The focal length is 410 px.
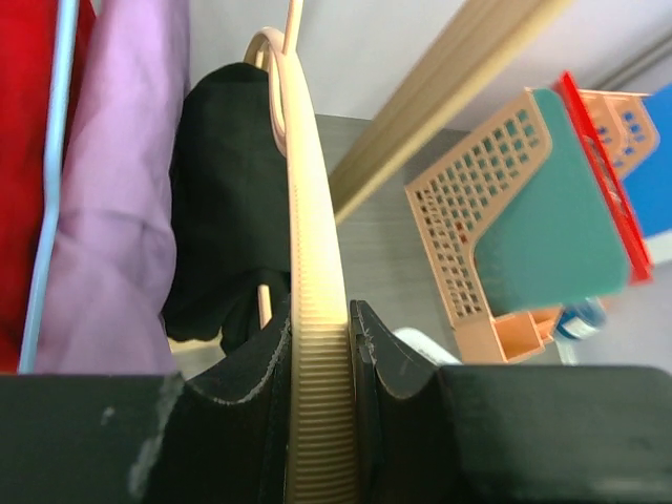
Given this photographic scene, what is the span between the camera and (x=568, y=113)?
45.4cm

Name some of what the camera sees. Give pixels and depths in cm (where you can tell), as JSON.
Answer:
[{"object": "purple garment", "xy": [116, 210], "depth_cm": 19.1}, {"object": "hanger", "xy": [315, 294]}, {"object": "trousers", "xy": [226, 210]}]

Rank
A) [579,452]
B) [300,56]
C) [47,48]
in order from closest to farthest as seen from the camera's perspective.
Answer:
1. [579,452]
2. [47,48]
3. [300,56]

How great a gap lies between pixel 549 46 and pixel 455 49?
498 mm

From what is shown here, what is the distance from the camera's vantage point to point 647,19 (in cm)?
62.2

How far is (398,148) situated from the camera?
1.110 feet

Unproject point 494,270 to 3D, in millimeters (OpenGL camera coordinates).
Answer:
(229, -24, -599)

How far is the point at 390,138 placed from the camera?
1.128ft

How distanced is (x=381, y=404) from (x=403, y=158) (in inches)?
12.05

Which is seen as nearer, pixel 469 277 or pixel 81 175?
pixel 81 175

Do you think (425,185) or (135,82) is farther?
(425,185)

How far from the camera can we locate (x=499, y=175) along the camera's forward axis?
0.55 m

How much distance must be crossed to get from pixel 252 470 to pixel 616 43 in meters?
0.85

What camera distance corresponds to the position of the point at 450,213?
2.104 ft

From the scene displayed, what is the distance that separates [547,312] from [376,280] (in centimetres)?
29.0

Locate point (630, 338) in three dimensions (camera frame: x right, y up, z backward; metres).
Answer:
(0.530, -0.152, -0.736)

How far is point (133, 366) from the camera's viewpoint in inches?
7.49

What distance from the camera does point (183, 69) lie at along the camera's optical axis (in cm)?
23.6
